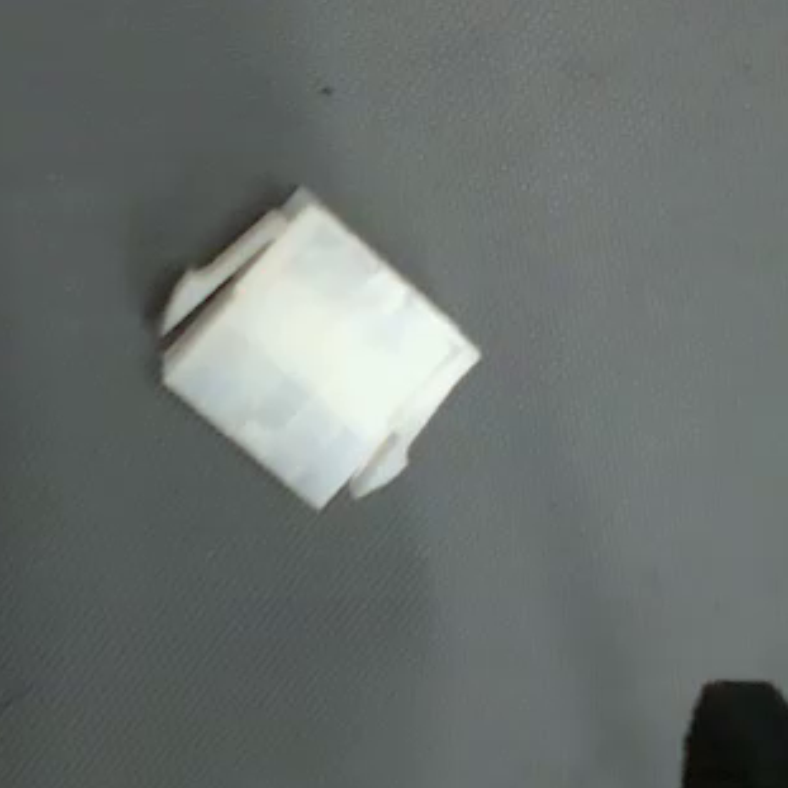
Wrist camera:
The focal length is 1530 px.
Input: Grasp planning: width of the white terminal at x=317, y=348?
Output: It's about 2.9 cm across.
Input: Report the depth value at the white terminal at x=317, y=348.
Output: Roughly 16.1 cm.
